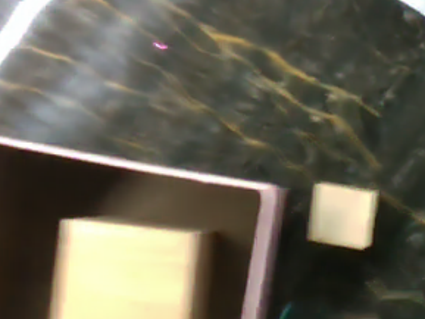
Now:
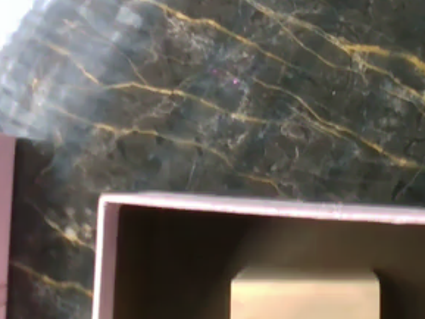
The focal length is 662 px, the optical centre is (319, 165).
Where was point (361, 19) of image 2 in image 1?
[230, 14]
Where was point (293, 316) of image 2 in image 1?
[112, 254]
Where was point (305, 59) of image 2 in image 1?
[178, 42]
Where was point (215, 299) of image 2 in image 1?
hidden
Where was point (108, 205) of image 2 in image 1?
out of view
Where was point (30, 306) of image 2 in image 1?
out of view
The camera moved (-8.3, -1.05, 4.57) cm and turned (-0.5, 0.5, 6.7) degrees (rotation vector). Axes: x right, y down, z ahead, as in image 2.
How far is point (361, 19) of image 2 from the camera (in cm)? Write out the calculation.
In image 1: (230, 14)
Lens distortion: small
Without the rotation = (230, 14) rotated by (0.5, -0.5, -6.7) degrees = (207, 20)
Disparity in x = 207 - 361 = -154 px
Pixels from centre = 207 - 319 = -112 px
Depth = (focal length * move right - pixels from centre * move ahead) / disparity = (662 * (-8.3) - (-112) * 4.57) / (-154) = (-5494.6 - (-511.84)) / (-154) = -4982.76 / (-154) = 32.4 cm
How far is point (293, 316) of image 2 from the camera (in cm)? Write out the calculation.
In image 1: (112, 254)
Lens distortion: small
Without the rotation = (112, 254) rotated by (0.5, -0.5, -6.7) degrees = (117, 272)
Disparity in x = 117 - 293 = -176 px
Pixels from centre = 117 - 319 = -202 px
Depth = (focal length * move right - pixels from centre * move ahead) / disparity = (662 * (-8.3) - (-202) * 4.57) / (-176) = (-5494.6 - (-923.14)) / (-176) = -4571.46 / (-176) = 26.0 cm
